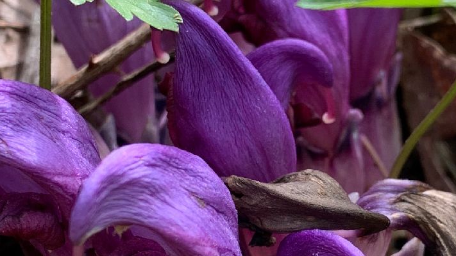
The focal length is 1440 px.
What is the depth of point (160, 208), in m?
0.156
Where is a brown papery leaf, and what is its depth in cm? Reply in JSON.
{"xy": [300, 204], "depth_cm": 16.9}
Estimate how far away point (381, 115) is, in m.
0.237
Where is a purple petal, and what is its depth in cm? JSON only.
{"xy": [9, 147], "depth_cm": 16.2}
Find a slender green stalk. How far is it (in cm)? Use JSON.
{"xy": [440, 104], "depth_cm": 20.8}
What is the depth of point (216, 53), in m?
0.179
